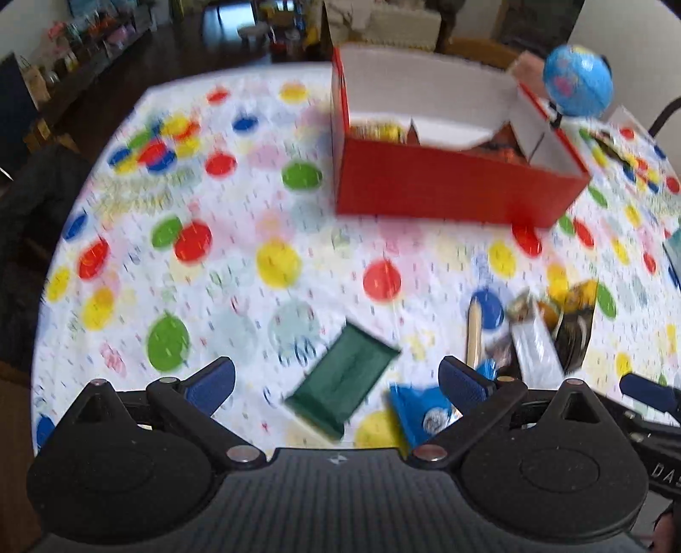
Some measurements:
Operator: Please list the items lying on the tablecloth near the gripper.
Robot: A dark green packet, a blue packet, a thin tan stick-like object and other wrapped packets.
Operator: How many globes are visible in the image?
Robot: There is one globe.
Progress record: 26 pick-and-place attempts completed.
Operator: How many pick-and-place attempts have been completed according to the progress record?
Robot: 26 attempts
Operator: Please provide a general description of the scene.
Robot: A black gripper with blue pads is positioned before a table covered with a white cloth printed with colourful balloons. An open red box with a white interior stands towards the back, and several packets lie nearer to the gripper. Part of a room with a dark floor is visible in the background.
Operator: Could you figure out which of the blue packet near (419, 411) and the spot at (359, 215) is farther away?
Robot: the spot at (359, 215)
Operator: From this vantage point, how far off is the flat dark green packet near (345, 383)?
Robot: 0.238 m
